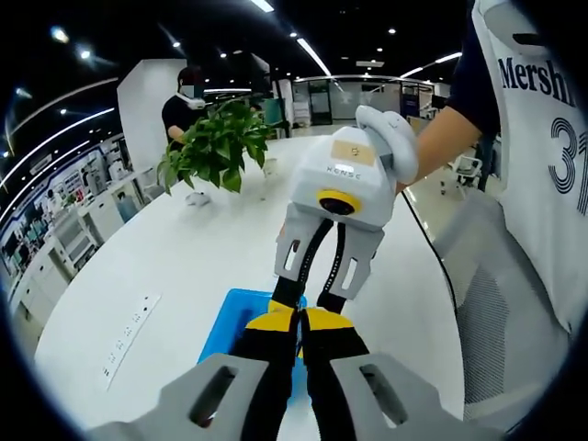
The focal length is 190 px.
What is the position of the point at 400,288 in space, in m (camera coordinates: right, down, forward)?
(0.181, 0.119, 0.294)

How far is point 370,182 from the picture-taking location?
0.097 metres

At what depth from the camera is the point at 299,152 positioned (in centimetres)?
112.9

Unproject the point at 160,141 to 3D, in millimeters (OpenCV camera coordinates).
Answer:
(-2201, -1290, 2341)

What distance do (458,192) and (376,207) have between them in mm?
2827

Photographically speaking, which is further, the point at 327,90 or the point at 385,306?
the point at 327,90

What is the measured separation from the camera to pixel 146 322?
26.7cm

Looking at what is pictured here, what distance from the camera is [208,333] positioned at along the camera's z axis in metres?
0.263

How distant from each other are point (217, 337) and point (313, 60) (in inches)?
231.60

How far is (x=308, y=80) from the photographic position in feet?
16.883

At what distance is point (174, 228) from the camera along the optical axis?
0.566 m

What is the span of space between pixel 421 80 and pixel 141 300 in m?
7.141

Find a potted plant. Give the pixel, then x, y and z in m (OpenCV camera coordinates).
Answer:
[217,147], at (-0.215, -0.199, 0.463)

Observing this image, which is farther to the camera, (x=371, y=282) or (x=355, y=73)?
(x=355, y=73)

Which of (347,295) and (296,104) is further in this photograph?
(296,104)

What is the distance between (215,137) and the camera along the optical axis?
0.476 metres

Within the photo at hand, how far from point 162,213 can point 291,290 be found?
78.3 cm

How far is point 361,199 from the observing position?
0.104 m
